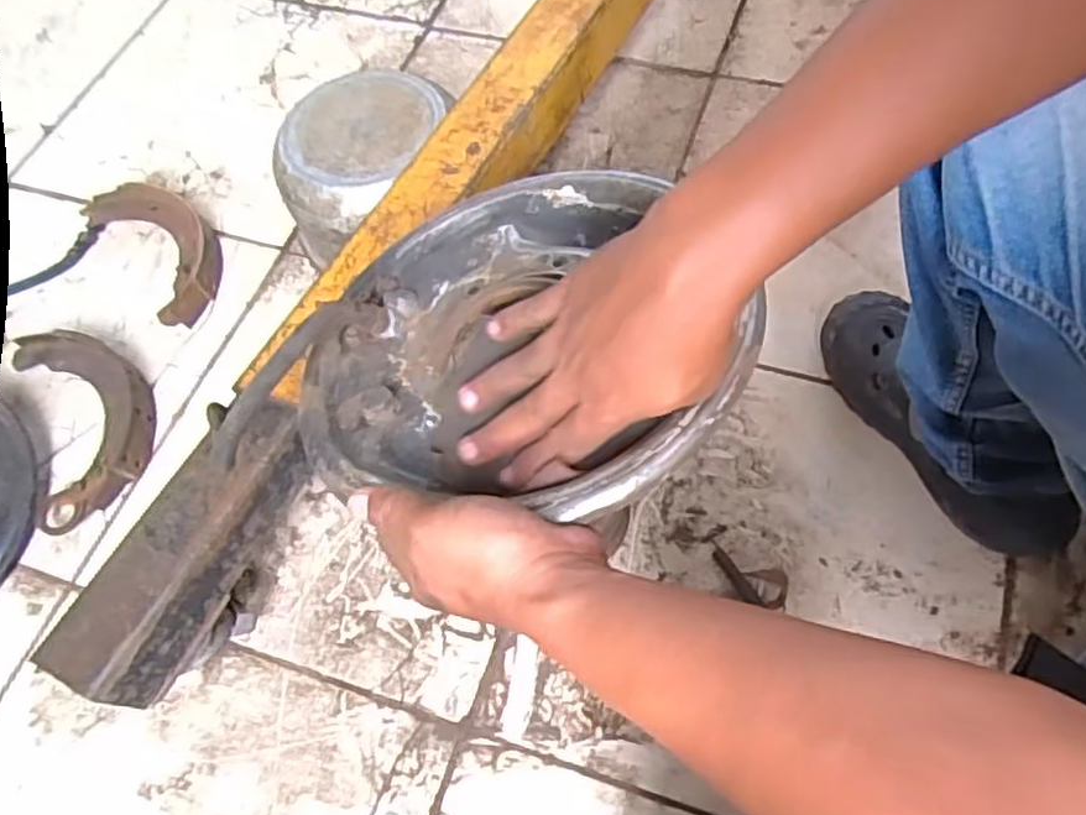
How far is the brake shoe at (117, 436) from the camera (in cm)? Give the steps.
Edge pixels: (41, 333), (74, 530)
True size parallel to the image plane: about 20.2 cm
Size in pixels = sqrt((74 - 41)^2 + (530 - 333)^2) = 200 px
Focal length: about 750 px
Depth = focal length * true size / size in pixels = 750 * 20.2 / 200 = 75.8 cm
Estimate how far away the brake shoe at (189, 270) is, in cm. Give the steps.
Edge pixels: (99, 195), (199, 321)
True size parallel to the image plane: about 18.2 cm
Size in pixels = sqrt((199 - 99)^2 + (321 - 195)^2) = 161 px
Depth = focal length * true size / size in pixels = 750 * 18.2 / 161 = 84.8 cm
